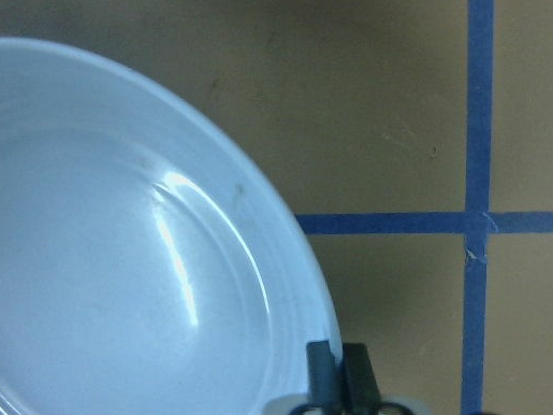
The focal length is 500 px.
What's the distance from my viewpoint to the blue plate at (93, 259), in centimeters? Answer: The camera is 17.5 centimeters from the blue plate at (93, 259).
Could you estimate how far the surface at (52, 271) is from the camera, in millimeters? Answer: 179 millimeters.
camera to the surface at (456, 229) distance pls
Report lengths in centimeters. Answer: Its depth is about 22.0 centimeters.
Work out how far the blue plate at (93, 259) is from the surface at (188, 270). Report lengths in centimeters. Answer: Around 3.3 centimeters, point to point.
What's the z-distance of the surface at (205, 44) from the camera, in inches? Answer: It's 8.6 inches away.
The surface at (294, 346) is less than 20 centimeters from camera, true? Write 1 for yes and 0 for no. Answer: 1
